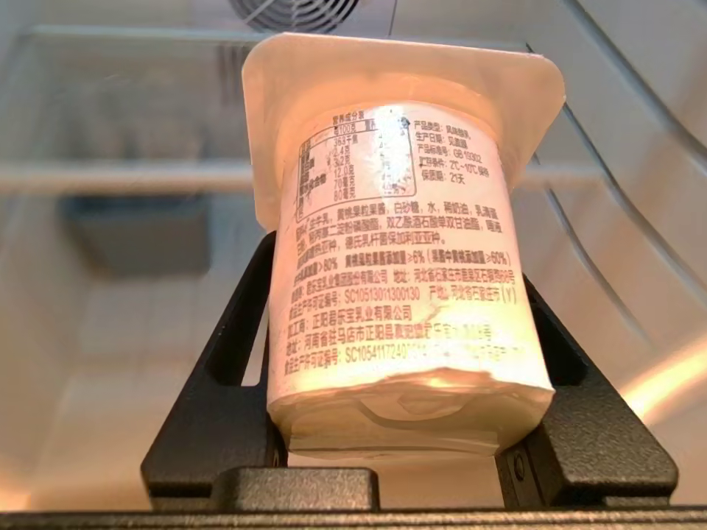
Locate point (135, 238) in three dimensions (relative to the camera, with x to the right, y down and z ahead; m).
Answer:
(-0.143, -0.018, 0.309)

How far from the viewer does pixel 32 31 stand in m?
0.252

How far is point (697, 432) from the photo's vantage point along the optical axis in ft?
0.638

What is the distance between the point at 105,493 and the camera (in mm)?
280

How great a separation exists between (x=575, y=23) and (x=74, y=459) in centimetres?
36.8

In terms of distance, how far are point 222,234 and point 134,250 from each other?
0.072 m

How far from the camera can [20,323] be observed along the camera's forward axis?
0.248 metres

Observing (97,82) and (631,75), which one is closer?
(631,75)

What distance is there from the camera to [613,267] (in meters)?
0.234

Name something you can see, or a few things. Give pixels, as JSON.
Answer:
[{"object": "cup", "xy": [403, 280]}]

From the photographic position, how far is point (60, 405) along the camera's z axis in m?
0.287

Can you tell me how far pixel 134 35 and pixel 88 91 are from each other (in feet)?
0.142

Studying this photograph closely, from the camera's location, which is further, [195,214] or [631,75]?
[195,214]

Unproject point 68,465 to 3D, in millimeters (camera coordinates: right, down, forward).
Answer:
(-167, 117, 273)

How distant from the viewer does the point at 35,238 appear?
259 mm

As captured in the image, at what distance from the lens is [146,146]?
302 mm

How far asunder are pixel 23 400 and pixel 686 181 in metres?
0.332
